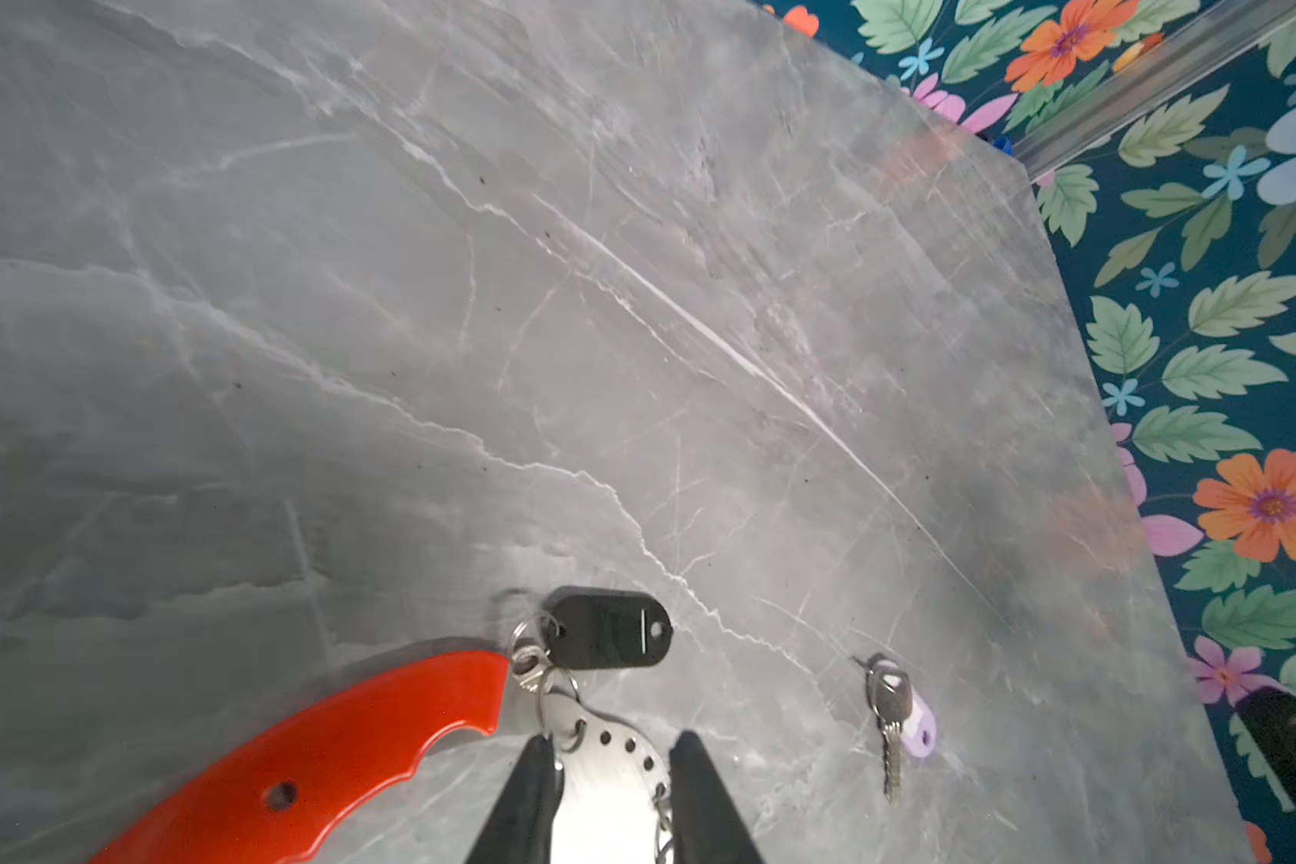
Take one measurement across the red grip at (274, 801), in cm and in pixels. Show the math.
True span ≈ 2.9 cm
Edge pixels: (239, 748), (312, 857)
Span in the image = √((312 - 239)² + (857 - 748)²) = 131 px
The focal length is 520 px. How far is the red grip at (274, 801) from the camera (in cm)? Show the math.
Distance from the camera = focal length × true span / span in the image = 520 × 2.9 / 131 = 11.5 cm
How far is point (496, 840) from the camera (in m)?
0.069
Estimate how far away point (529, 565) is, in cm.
16.9
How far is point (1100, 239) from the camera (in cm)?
51.9
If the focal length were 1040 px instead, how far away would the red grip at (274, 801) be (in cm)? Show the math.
Distance from the camera = focal length × true span / span in the image = 1040 × 2.9 / 131 = 23.0 cm
